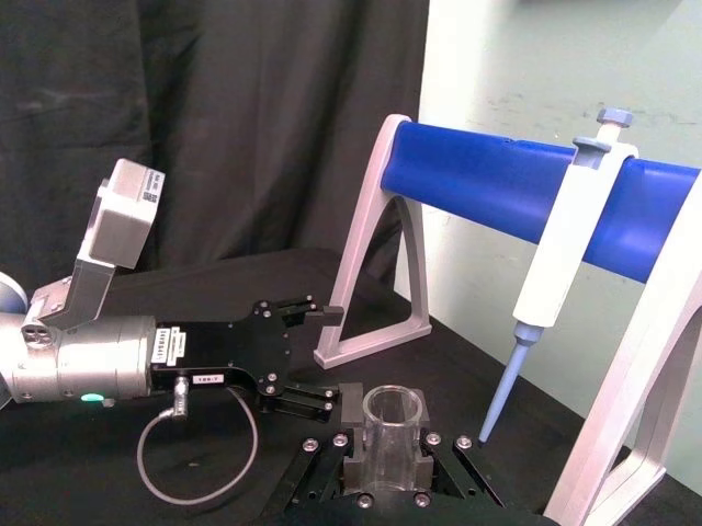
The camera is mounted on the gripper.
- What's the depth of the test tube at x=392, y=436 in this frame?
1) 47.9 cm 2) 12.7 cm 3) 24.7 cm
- 2)
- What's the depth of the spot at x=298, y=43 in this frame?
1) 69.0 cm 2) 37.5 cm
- 1)
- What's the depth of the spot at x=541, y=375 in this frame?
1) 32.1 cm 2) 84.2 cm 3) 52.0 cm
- 2)
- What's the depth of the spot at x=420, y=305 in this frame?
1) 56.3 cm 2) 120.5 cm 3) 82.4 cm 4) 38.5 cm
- 1)
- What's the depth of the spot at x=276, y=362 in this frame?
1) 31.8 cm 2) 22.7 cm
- 1)
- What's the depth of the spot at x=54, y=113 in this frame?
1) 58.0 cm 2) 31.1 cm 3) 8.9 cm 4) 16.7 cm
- 1)
